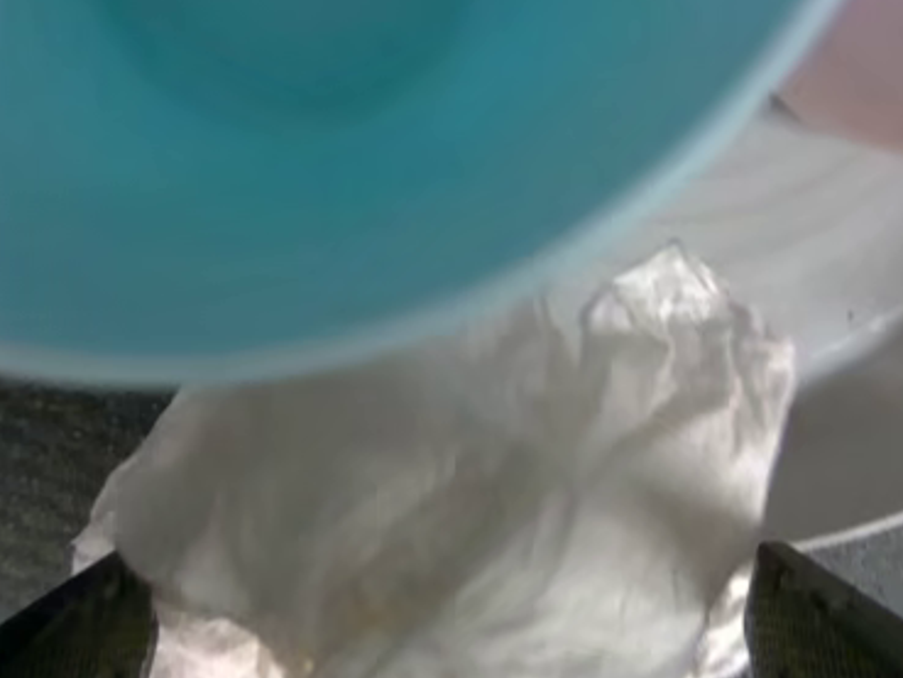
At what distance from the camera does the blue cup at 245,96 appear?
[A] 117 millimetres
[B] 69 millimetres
A

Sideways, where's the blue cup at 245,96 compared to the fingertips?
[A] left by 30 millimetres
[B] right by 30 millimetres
A

